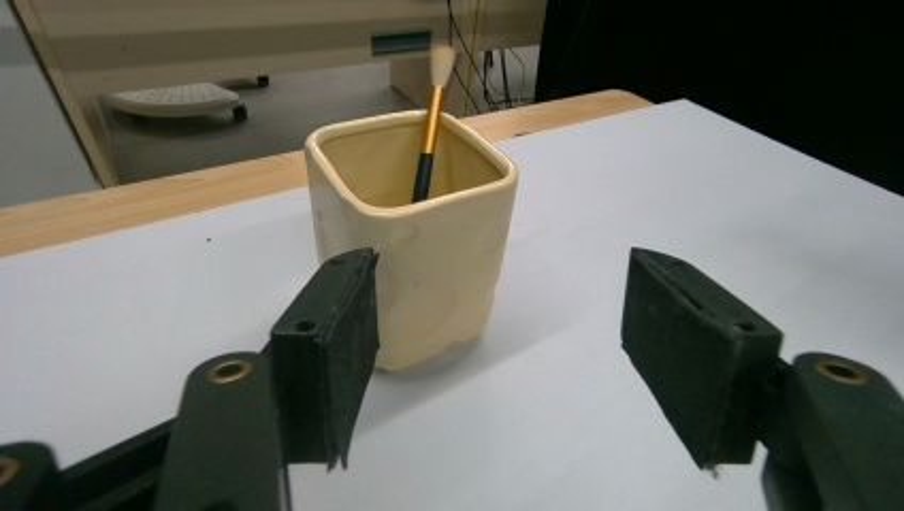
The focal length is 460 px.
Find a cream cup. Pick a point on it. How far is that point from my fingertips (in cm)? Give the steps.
Where the fingertips would meet: pixel (491, 286), depth ~ 11.4 cm
Cream cup: pixel (414, 241), depth ~ 18.7 cm
Forward = object depth - fingertip depth = 18.7 - 11.4 = 7.3 cm
Right of the fingertips ~ -2.5 cm
Down from the fingertips ~ -1.3 cm
Straight-line distance = sqrt(forward**2 + right**2 + down**2) = sqrt(7.3**2 + (-2.5)**2 + (-1.3)**2) = 7.8 cm
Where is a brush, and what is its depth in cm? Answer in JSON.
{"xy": [427, 133], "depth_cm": 24.1}
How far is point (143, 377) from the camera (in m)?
0.235
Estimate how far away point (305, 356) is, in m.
0.070
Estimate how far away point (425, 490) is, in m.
0.206
